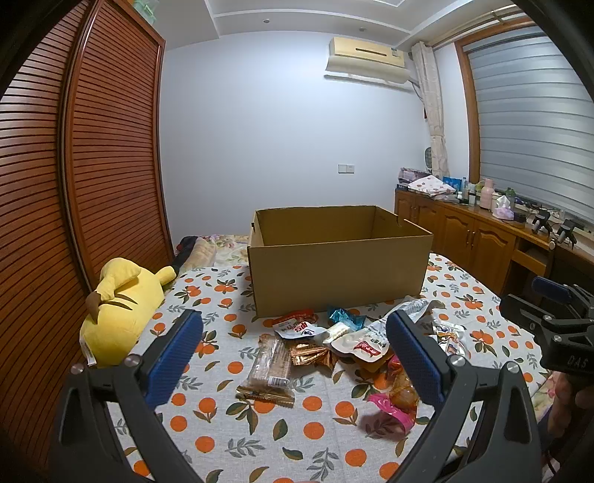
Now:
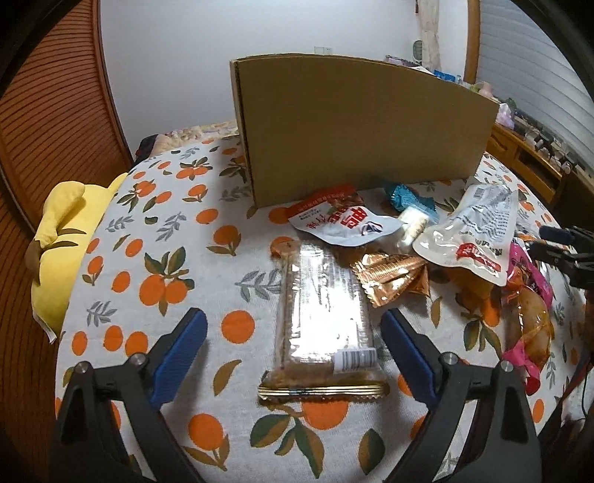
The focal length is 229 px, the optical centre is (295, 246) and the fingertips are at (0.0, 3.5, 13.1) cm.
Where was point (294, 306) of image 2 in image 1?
[259, 359]
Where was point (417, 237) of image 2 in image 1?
[336, 339]
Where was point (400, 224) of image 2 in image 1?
[324, 331]
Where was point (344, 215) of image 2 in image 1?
[297, 325]
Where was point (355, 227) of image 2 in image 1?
[299, 331]
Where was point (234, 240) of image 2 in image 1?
[242, 332]
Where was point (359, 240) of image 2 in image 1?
[297, 337]
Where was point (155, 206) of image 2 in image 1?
[200, 304]
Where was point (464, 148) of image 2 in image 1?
[404, 278]
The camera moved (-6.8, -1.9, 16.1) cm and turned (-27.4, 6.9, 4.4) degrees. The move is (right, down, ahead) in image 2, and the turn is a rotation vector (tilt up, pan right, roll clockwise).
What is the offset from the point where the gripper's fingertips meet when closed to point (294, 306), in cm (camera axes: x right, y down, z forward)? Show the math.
Match in image 1: (259, 359)
Lens distortion: too large to triangulate
Depth by eye ≈ 11.2 cm
Right of the camera = (x - centre x) × depth / focal length = (294 - 295) × 11.2 / 229 = 0.0 cm
Down from the camera = (y - centre y) × depth / focal length = (306 - 246) × 11.2 / 229 = 2.9 cm
Offset = (right, down, depth) - fingertips = (0.0, 2.9, 11.2) - (0.0, 3.5, 13.1) = (0.0, -0.6, -1.9) cm
Would the fingertips close on that exact spot? yes
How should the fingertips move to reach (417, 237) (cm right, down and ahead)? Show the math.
Match in image 1: (336, 339)
Lens distortion: noticeable, but triangulation still works here
With the camera's turn undone = (336, 339) rotated by (27.4, -6.9, -4.4) degrees = (308, 222)
Disparity in x = 308 - 417 = -109 px
Pixels from centre = 308 - 295 = 13 px
Depth = (focal length × move right - pixels from centre × move ahead) / disparity = (229 × (-6.8) - 13 × 16.1) / (-109) = (-1557.2 - 209.3) / (-109) = -1766.5 / (-109) = 16.2 cm
Right of the camera ≈ 9.6 cm
Down from the camera ≈ -0.7 cm
Offset = (right, down, depth) - fingertips = (9.6, -0.7, 16.2) - (0.0, 3.5, 13.1) = (9.6, -4.2, 3.1) cm
Would the fingertips close on that exact spot? no
